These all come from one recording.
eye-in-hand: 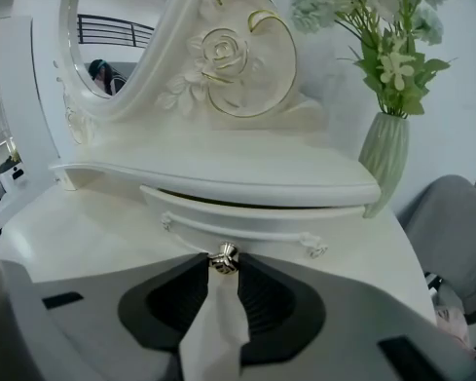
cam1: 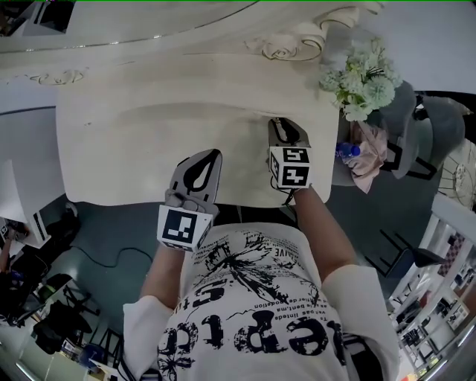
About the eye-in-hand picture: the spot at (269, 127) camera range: 0.182 m
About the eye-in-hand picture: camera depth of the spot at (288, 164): 0.105 m
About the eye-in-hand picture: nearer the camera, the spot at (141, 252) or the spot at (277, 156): The spot at (277, 156)
